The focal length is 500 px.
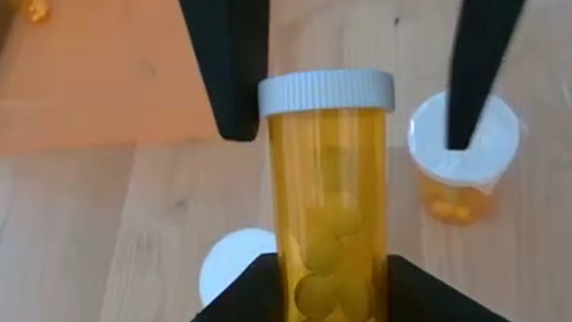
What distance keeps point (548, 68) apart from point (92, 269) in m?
0.296

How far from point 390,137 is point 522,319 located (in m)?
0.120

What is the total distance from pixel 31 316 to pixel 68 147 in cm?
11.9

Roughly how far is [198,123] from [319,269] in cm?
23.2

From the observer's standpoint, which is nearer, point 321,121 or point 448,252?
point 321,121

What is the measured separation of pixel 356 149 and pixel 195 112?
0.221m

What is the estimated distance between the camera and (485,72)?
0.267 ft

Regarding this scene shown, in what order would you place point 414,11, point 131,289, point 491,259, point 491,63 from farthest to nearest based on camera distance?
1. point 414,11
2. point 131,289
3. point 491,259
4. point 491,63

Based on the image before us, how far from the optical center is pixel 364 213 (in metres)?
0.092

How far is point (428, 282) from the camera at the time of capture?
0.088 m

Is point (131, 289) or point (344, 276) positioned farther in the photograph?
point (131, 289)

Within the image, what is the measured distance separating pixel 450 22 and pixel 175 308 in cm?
24.2

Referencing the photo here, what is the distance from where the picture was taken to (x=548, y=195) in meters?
0.251

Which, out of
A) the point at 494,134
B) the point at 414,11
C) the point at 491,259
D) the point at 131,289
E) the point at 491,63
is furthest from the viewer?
the point at 414,11

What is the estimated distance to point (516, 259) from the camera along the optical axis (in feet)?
0.792

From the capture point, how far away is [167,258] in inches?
11.67

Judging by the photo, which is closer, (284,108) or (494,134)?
(284,108)

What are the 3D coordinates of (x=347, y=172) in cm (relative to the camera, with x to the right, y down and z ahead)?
(1.1, 0.2, 9.0)

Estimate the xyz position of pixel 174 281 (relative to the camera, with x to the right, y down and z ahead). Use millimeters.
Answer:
(-66, 71, 288)

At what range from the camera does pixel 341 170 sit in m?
0.090

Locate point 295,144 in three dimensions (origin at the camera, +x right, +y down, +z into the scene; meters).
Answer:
(0.002, -0.003, 0.091)

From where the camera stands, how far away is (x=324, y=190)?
9.0cm

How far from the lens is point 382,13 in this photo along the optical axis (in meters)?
0.334
